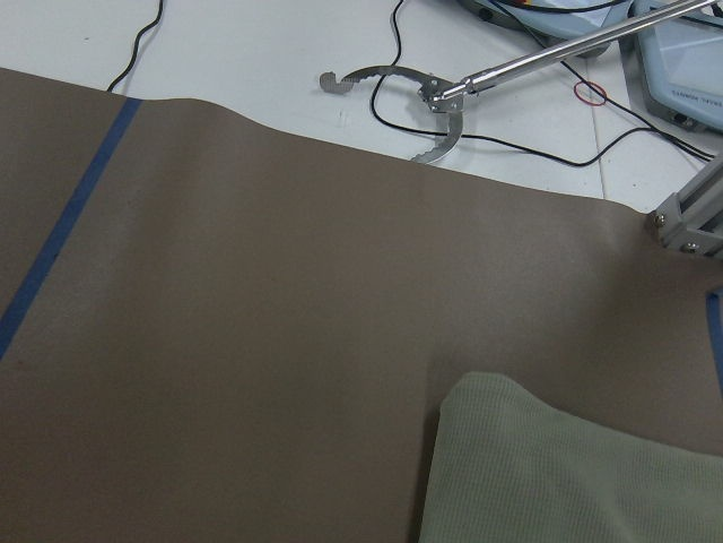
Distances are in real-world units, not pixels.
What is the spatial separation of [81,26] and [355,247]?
16.66 inches

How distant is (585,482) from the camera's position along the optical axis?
0.27 meters

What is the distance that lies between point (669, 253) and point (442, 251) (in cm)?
16.1

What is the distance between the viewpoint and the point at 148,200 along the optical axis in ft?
1.02

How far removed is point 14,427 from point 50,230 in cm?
10.9

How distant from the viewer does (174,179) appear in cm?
32.3

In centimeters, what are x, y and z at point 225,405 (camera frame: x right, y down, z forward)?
(-6.7, 6.4, 25.7)

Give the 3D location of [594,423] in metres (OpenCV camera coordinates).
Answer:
(0.126, 0.081, 0.285)

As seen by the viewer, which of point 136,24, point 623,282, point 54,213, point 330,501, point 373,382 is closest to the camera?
point 330,501

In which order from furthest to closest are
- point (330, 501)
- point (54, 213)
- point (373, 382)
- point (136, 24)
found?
point (136, 24), point (54, 213), point (373, 382), point (330, 501)

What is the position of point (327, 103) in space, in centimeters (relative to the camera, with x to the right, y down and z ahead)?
(-3.6, -17.4, 53.4)

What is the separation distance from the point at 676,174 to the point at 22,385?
614 mm

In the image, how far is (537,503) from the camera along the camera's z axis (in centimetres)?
25.7

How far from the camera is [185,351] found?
0.27 meters

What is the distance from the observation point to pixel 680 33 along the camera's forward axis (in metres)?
0.68

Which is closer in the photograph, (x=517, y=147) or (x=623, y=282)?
(x=623, y=282)

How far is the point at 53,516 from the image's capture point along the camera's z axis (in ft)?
0.72

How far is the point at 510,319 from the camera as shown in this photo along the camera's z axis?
0.31m

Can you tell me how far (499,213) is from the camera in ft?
1.16

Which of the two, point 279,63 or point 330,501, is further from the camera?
point 279,63

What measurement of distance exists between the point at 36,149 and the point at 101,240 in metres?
0.08

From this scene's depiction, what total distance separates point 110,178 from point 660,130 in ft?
1.91

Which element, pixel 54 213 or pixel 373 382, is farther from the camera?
pixel 54 213
